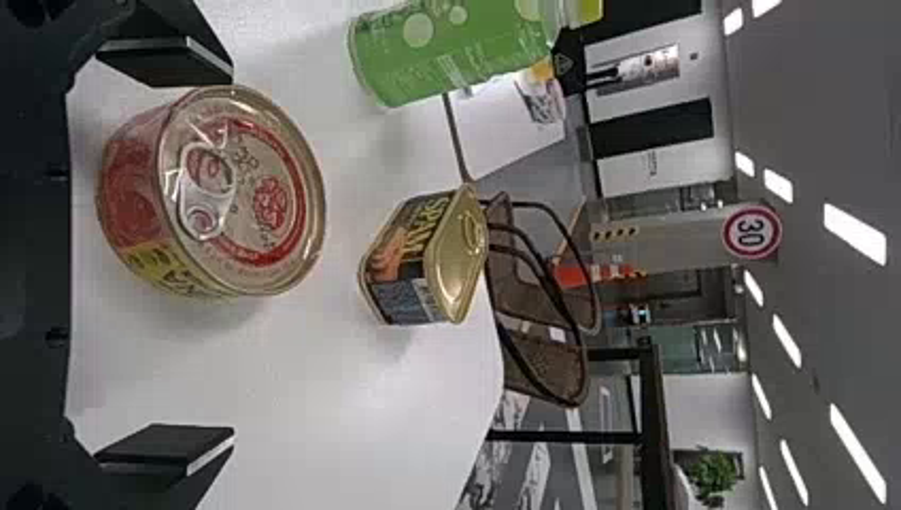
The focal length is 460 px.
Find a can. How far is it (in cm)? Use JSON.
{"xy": [211, 196], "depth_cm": 15.2}
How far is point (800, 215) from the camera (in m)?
4.811
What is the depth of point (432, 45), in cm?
27.6
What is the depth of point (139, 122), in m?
0.147
